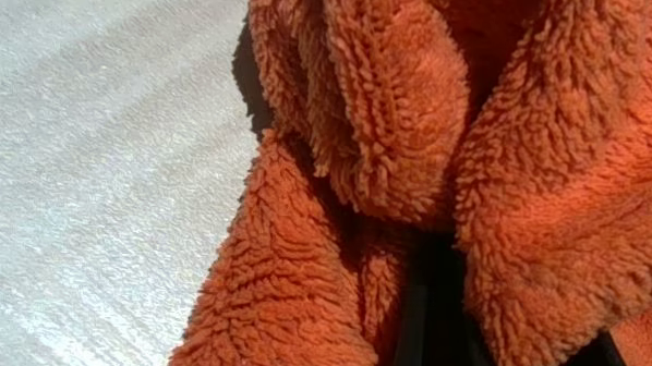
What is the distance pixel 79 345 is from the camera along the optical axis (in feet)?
0.354

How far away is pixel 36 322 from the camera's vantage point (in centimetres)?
10.7

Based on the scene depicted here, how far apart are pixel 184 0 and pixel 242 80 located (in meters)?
0.017

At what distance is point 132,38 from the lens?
127 millimetres

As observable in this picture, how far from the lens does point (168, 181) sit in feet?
0.393

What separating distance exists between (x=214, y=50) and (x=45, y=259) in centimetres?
4.5

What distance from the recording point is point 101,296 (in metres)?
0.111

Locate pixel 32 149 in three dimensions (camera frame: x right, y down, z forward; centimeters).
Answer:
(-4.4, -0.5, 11.6)

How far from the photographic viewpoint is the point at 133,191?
0.118 metres

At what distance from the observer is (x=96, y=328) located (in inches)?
4.30

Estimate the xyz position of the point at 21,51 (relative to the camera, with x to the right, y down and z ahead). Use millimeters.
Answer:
(-47, -20, 121)

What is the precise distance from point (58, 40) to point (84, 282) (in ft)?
0.131

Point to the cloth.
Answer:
(566,119)

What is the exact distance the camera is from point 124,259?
114 mm
